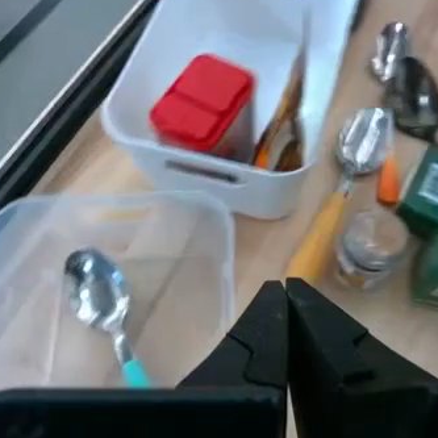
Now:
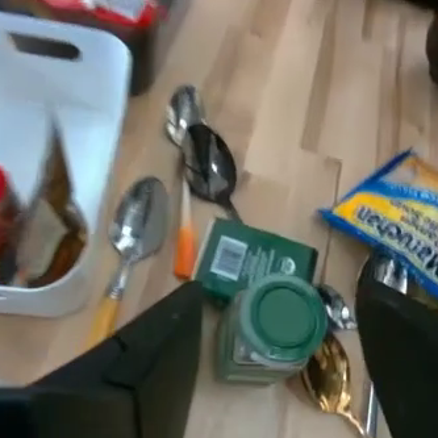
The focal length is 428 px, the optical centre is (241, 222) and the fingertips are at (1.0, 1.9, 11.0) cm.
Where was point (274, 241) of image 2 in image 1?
out of view
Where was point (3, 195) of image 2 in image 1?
[249, 97]
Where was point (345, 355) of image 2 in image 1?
out of view
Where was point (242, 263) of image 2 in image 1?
out of view
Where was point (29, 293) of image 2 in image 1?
[266, 179]
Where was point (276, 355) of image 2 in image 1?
out of view
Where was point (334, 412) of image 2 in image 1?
out of view
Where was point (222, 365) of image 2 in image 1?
[433, 277]
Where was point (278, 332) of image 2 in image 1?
out of view
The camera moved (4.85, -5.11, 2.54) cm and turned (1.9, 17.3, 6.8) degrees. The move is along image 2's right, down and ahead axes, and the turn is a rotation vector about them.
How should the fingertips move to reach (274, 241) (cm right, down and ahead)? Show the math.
Same point in image 1: out of view, so can't triangulate
Depth by eye ≈ 30.9 cm
Right of the camera = (x - centre x) × depth / focal length = (274 - 241) × 30.9 / 428 = 2.4 cm
Down from the camera = (y - centre y) × depth / focal length = (241 - 222) × 30.9 / 428 = 1.4 cm
Offset = (right, down, depth) - fingertips = (2.4, 1.4, 30.9) - (1.0, 1.9, 11.0) = (1.4, -0.5, 19.9) cm
Between the fingers? no
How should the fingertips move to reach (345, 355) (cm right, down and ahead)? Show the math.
Same point in image 1: out of view, so can't triangulate
Depth by eye ≈ 29.5 cm
Right of the camera = (x - centre x) × depth / focal length = (345 - 241) × 29.5 / 428 = 7.2 cm
Down from the camera = (y - centre y) × depth / focal length = (355 - 222) × 29.5 / 428 = 9.2 cm
Offset = (right, down, depth) - fingertips = (7.2, 9.2, 29.5) - (1.0, 1.9, 11.0) = (6.2, 7.3, 18.5) cm
Between the fingers? no
